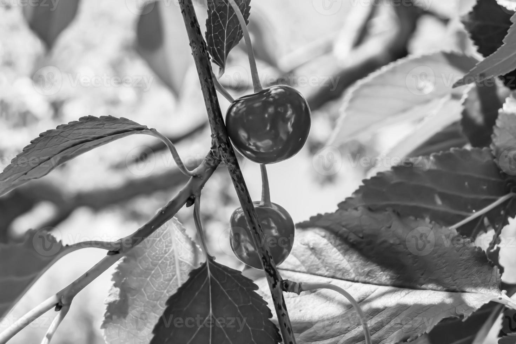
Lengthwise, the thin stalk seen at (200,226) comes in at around 1.5 cm.
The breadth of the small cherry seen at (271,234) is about 1.7 cm.
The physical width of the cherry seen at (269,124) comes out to 2.0 cm.
